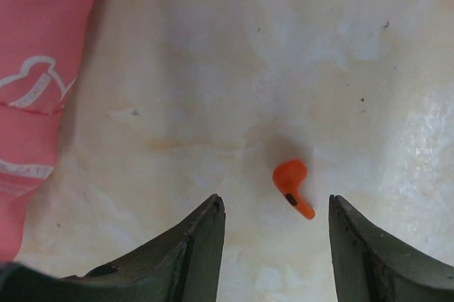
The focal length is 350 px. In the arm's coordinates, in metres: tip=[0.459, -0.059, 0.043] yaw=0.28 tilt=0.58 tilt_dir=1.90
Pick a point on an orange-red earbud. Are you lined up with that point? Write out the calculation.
Orange-red earbud: pixel (289, 174)
Spot straight below the gripper: (278, 193)
Gap right in the image ~ 0.005 m
Gap up in the image ~ 0.008 m
Image right, in the arm's axes = (cos(yaw), sin(yaw)) = (cos(0.28), sin(0.28)) = (0.961, 0.276)
Image up, in the arm's axes = (-sin(yaw), cos(yaw)) = (-0.276, 0.961)
Move = gap right * image right + gap up * image up = 0.005 * (0.961, 0.276) + 0.008 * (-0.276, 0.961) = (0.003, 0.009) m
Goal = tip + move = (0.459, -0.059) + (0.003, 0.009) = (0.462, -0.050) m
Length of the move = sqrt(0.003**2 + 0.009**2) = 0.009 m
Lined up (within 0.02 m)? 0.009 < 0.02, so yes
